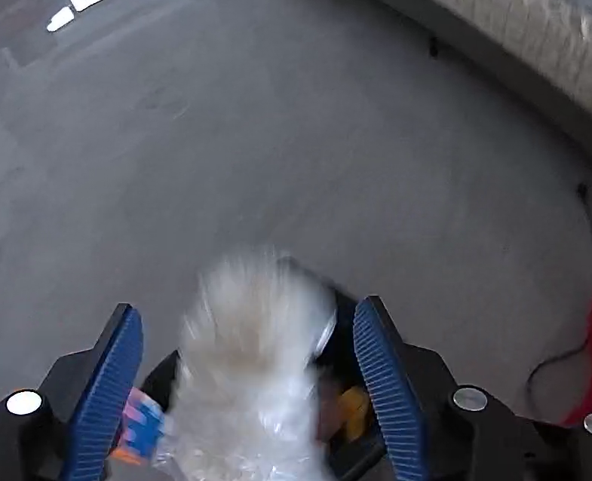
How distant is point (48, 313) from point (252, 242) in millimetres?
539

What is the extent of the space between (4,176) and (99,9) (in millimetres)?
986

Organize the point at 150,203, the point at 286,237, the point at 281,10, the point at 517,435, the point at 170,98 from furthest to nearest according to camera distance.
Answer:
the point at 281,10 → the point at 170,98 → the point at 150,203 → the point at 286,237 → the point at 517,435

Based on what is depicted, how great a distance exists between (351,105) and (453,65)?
1.105ft

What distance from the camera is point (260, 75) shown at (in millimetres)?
1323

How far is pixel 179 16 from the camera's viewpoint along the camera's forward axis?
1.594 meters

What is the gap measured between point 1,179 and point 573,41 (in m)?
1.620

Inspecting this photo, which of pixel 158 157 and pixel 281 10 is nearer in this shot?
pixel 158 157

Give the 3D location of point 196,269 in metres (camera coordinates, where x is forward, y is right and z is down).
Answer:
(1.030, -0.224, 0.067)

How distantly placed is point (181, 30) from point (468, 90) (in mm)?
1038

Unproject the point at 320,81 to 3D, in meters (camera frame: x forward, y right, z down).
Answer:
(1.267, 0.074, -0.451)

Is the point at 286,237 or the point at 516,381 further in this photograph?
the point at 286,237

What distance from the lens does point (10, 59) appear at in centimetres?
171.7

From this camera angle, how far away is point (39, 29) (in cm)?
180.5

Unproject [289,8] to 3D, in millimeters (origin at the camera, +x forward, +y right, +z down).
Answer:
(1478, -8, -809)

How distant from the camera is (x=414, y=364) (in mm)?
92

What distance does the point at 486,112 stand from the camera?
111.6 centimetres

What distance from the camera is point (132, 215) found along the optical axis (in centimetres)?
113.2

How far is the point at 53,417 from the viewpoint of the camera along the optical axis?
72mm

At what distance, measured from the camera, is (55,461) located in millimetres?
64

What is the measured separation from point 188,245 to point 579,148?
1.014m

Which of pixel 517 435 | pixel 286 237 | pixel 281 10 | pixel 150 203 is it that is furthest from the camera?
pixel 281 10
